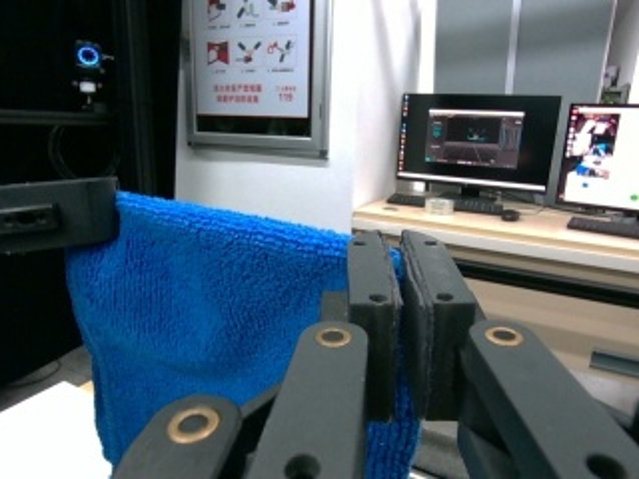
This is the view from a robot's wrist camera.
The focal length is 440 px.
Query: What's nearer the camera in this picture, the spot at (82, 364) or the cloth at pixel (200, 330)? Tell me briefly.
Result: The cloth at pixel (200, 330) is nearer the lens.
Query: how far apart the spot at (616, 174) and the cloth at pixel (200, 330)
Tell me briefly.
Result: Roughly 1.64 m in a straight line.
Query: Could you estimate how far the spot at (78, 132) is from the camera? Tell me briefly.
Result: Roughly 1.54 m.
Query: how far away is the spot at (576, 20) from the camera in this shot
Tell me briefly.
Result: Approximately 1.57 m.
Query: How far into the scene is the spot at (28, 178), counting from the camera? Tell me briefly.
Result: The spot at (28, 178) sits about 1.44 m away.
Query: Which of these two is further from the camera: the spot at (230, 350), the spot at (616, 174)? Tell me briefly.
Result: The spot at (616, 174), it's more distant.
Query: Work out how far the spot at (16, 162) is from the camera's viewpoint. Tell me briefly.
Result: I'd say 1.40 m.
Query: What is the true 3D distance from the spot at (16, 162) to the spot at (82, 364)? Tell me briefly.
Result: They're about 0.92 m apart.
